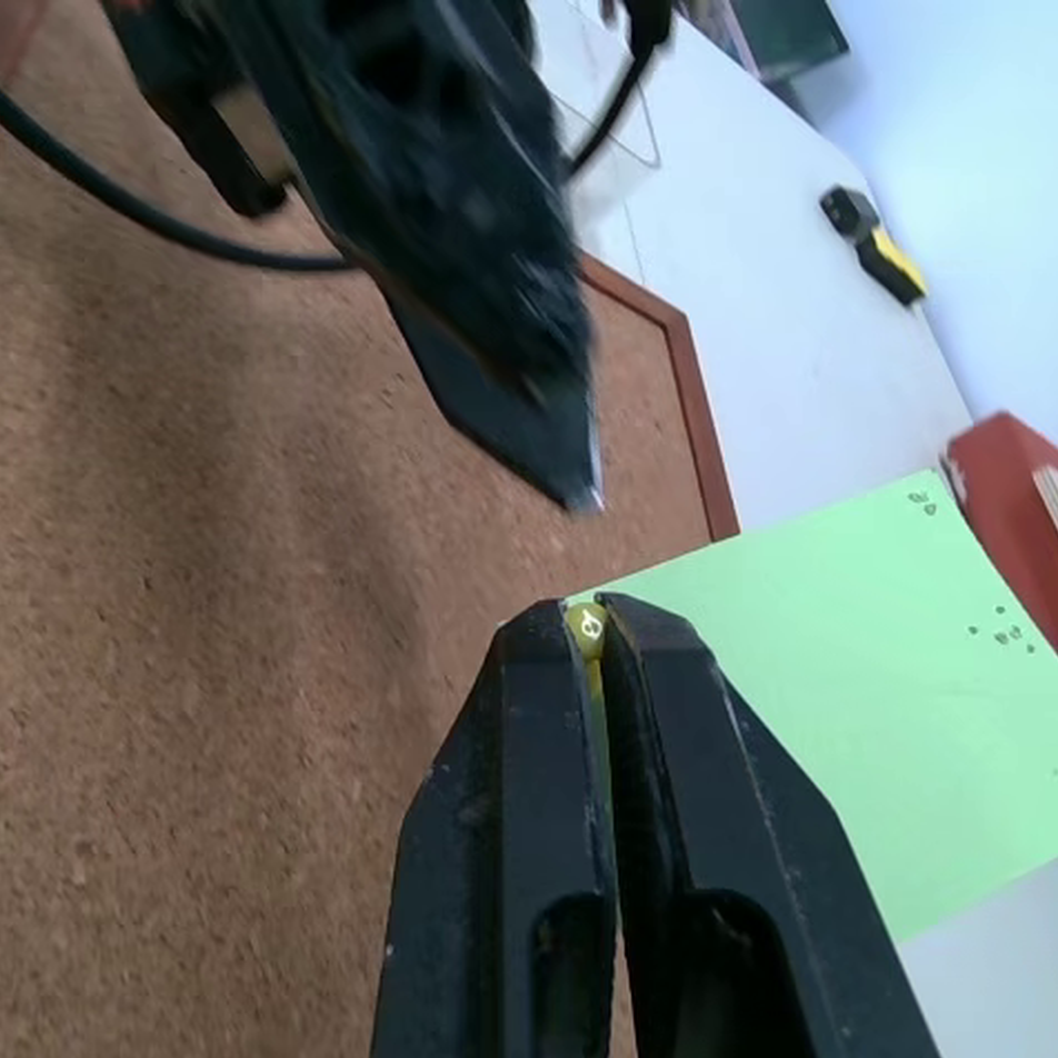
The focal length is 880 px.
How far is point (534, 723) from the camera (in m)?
0.072
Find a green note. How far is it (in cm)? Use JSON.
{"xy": [863, 623], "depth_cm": 13.0}
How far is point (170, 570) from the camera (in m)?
0.185
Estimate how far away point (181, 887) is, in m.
0.157
